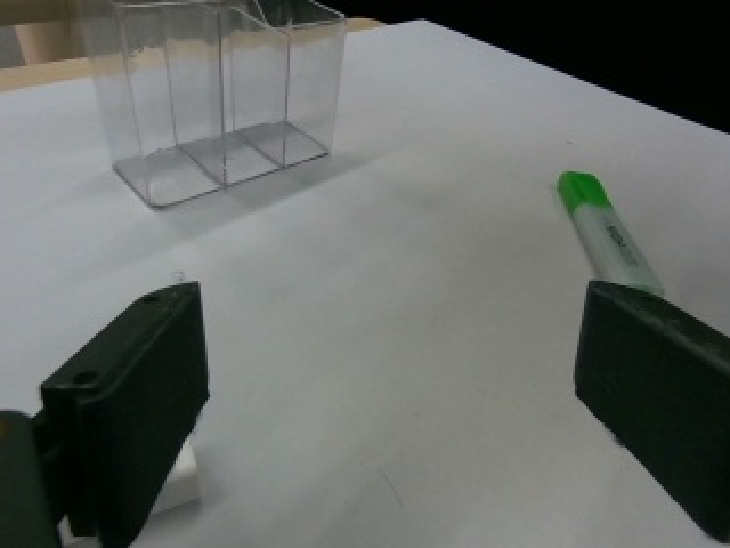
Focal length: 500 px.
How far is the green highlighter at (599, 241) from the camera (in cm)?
28.9
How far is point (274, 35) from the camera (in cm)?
25.0
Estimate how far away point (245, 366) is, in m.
0.197
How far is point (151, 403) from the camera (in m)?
0.072
